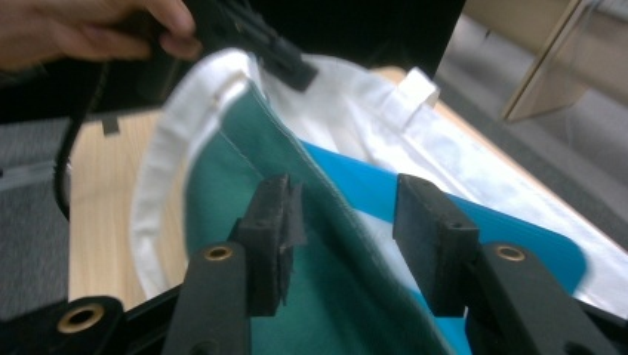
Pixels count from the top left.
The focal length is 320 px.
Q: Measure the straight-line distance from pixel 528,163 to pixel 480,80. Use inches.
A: 29.6 in.
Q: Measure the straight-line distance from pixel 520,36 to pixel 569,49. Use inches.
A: 9.4 in.
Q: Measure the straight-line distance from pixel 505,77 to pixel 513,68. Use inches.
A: 6.4 in.
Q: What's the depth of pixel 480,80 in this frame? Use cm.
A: 204.1 cm.
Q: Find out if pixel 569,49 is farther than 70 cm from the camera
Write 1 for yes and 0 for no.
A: 1
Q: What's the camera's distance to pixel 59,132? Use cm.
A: 137.4 cm.
